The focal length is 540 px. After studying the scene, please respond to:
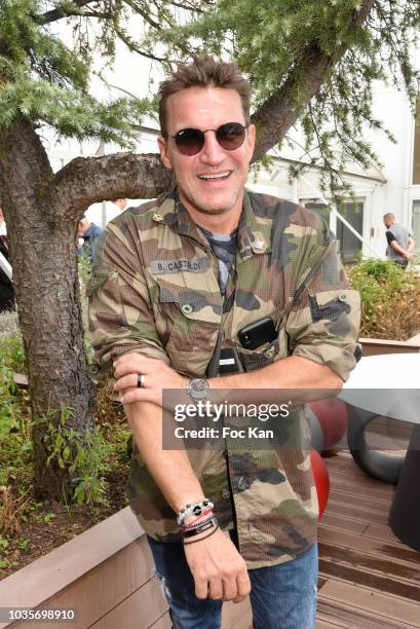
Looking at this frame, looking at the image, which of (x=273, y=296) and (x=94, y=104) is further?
(x=94, y=104)

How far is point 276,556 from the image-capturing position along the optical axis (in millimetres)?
1423

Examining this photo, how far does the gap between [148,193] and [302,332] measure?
937 mm

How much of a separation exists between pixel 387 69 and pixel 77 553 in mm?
2476

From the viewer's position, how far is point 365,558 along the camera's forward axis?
2734 mm

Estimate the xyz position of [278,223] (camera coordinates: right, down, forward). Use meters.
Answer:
(0.19, -0.25, 1.46)

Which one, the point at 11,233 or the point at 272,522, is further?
the point at 11,233

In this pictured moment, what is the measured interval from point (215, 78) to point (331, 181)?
160 centimetres

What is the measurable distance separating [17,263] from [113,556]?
3.98 feet

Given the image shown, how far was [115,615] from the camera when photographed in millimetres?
1809

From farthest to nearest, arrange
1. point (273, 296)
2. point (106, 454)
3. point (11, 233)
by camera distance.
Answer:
point (106, 454) → point (11, 233) → point (273, 296)

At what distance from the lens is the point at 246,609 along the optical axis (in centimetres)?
227

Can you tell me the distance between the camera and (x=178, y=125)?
1431 millimetres

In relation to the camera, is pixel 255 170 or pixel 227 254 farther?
pixel 255 170

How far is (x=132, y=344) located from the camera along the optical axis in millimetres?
1343

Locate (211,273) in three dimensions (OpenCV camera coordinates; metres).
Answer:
(0.00, -0.11, 1.42)

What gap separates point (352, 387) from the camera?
286cm

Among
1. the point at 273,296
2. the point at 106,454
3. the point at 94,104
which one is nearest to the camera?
the point at 273,296

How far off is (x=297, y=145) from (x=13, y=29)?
1.85 meters

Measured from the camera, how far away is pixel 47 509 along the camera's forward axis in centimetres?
227

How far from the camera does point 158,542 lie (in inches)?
59.0

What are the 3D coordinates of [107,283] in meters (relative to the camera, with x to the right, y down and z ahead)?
(-0.26, -0.08, 1.39)

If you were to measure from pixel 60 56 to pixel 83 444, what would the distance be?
1555mm
